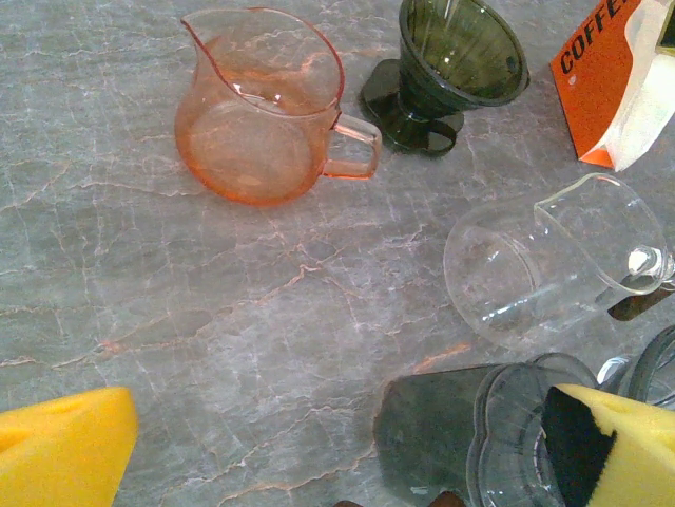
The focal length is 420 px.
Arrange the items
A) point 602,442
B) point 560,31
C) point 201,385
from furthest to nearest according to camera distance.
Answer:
point 560,31, point 201,385, point 602,442

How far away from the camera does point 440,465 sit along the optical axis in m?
0.201

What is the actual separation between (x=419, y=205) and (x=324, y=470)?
0.204 meters

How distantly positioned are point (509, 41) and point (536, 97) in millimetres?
149

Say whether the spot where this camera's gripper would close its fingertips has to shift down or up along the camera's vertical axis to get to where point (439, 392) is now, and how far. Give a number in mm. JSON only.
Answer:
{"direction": "down", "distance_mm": 39}

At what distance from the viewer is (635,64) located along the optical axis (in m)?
0.359

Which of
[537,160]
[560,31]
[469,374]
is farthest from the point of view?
[560,31]

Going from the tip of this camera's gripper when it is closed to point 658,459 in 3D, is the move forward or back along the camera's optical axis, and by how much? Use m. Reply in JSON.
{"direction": "back", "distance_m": 0.032}

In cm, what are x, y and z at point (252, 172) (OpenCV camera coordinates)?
(-5.5, -5.7, 28.8)

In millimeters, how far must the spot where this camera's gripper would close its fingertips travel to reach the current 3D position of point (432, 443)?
142

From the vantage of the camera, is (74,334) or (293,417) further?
(293,417)

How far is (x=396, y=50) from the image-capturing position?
387 mm

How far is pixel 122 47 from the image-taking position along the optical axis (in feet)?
0.950

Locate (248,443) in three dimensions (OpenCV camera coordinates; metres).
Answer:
(-0.048, 0.107, 0.235)

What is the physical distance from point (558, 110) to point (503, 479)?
40.6 cm

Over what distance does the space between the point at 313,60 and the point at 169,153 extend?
0.113m

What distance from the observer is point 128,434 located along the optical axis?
93 mm

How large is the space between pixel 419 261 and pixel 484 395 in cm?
14.2

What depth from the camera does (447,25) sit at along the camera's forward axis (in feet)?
1.051

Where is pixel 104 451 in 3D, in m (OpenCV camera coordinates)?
(-0.047, 0.040, 0.084)

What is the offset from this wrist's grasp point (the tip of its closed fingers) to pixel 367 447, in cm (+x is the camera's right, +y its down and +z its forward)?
(2.1, 8.5, 16.4)

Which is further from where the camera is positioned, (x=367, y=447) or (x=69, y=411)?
(x=367, y=447)

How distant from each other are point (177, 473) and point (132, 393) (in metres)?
0.049

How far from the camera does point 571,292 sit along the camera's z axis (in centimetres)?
24.5

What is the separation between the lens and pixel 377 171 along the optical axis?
0.332m

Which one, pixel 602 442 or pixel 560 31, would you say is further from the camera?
pixel 560 31

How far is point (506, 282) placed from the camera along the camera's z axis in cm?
34.0
